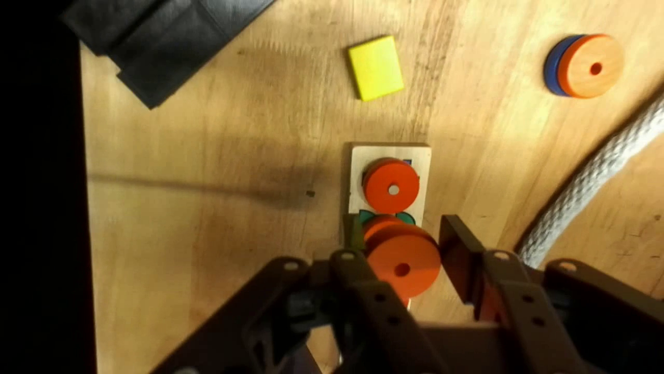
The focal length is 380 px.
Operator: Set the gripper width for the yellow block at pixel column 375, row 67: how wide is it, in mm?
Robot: Roughly 29 mm.
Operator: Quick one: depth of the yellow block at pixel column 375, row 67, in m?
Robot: Roughly 0.229 m.
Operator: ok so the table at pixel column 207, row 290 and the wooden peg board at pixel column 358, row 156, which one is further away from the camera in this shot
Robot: The table.
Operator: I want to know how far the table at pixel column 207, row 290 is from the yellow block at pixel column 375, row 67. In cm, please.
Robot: Roughly 20.5 cm.
